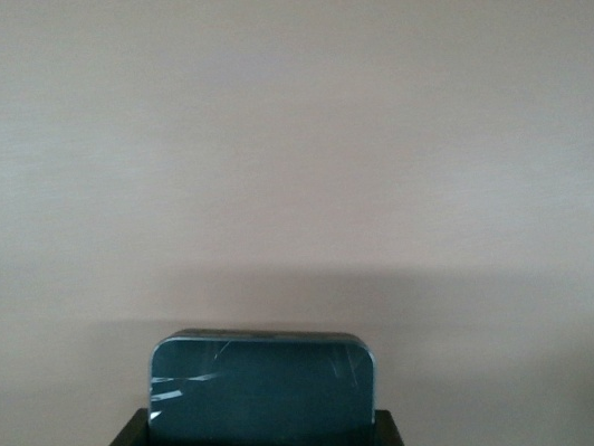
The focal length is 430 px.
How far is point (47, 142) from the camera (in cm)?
19.4
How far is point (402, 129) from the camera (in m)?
0.21
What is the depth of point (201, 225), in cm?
20.5
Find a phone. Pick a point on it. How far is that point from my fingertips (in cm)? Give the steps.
Where the fingertips would meet: pixel (266, 427), depth ≈ 16.4 cm
Phone: pixel (261, 416), depth ≈ 13.8 cm
Ahead = object depth - fingertip depth = 13.8 - 16.4 = -2.6 cm
Right of the fingertips ≈ 0.0 cm
Down from the fingertips ≈ -1.3 cm
Straight-line distance = sqrt(ahead^2 + right^2 + down^2) = sqrt((-2.6)^2 + 0.0^2 + (-1.3)^2) = 2.9 cm
